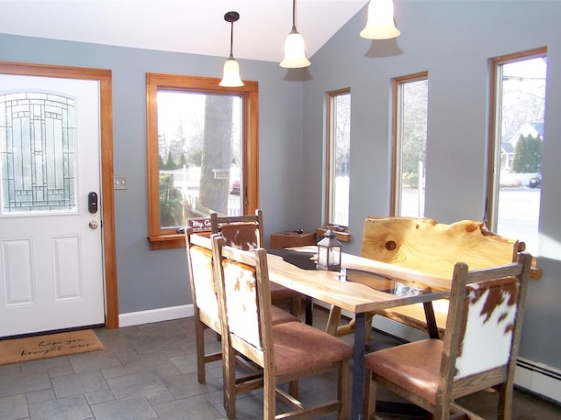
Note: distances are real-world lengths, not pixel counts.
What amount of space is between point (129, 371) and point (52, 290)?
112 centimetres

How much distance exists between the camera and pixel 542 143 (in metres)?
2.81

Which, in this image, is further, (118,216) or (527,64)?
(118,216)

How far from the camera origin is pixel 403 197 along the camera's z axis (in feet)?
12.5

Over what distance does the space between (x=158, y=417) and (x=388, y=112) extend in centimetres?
262

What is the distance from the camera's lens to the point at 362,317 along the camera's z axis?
2097mm

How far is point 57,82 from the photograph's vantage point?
148 inches

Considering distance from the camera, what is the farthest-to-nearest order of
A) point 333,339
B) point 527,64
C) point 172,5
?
point 172,5 > point 527,64 > point 333,339

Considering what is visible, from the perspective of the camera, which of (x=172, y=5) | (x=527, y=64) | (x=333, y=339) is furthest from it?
(x=172, y=5)

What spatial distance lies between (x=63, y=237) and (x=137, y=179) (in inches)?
28.5

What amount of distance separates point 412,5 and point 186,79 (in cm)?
188

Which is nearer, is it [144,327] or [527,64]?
[527,64]

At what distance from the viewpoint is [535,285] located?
2823 mm

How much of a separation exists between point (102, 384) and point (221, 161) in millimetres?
2183

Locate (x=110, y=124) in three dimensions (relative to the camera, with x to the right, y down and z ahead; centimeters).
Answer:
(-134, -68, 392)

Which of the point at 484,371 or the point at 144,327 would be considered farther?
the point at 144,327

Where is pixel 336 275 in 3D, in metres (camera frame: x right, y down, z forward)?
(0.29, 0.34, 2.54)

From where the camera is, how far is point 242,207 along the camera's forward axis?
4626 millimetres

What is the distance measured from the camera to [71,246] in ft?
12.8

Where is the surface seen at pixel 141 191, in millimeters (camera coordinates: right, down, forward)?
(-1142, -155, 4084)

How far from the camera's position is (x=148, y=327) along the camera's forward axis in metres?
4.07

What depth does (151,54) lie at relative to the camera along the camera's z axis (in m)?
4.05

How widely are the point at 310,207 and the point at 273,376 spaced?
9.03ft
